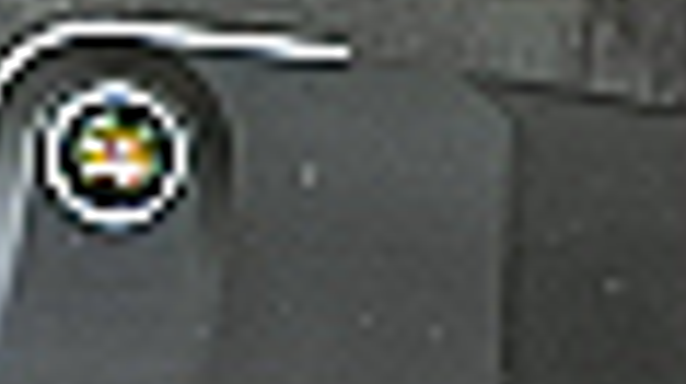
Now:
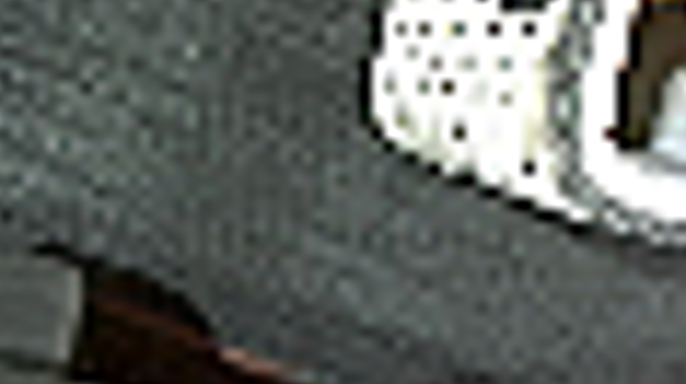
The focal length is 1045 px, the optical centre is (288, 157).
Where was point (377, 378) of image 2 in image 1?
hidden
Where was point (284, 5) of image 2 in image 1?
out of view
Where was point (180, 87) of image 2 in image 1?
out of view
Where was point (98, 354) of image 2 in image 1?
hidden
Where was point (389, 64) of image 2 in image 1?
out of view
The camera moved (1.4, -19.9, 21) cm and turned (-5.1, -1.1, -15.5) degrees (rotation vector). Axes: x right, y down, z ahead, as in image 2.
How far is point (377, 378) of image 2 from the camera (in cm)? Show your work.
Same point in image 1: hidden, so can't triangulate
Depth by eye: about 49.8 cm
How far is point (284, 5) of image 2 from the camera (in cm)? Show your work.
Same point in image 1: out of view, so can't triangulate
Depth by eye: about 46.6 cm
